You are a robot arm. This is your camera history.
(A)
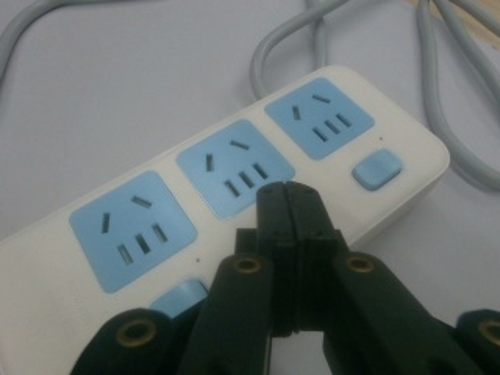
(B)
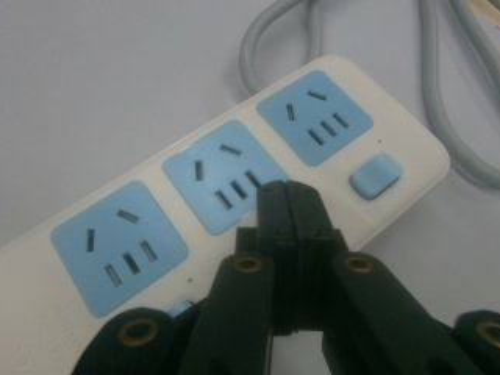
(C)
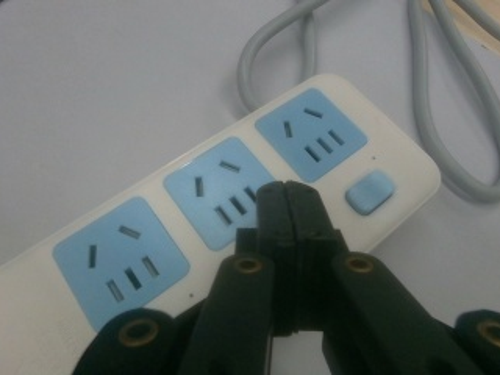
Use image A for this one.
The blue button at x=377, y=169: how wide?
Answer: Close to 12 mm.
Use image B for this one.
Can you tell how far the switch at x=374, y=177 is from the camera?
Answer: About 120 mm from the camera.
